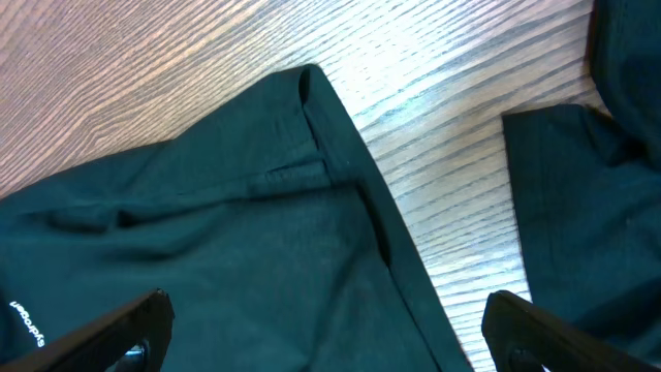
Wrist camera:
Is the gripper on the left-hand side of the dark cloth located at (584, 155)? Return a boolean.
Answer:
true
Should the fabric located at (238, 216) go down or up in the frame in order to reach the dark cloth located at (584, 155)?
Answer:
up
The fabric located at (238, 216) right or left of gripper?
Answer:
left
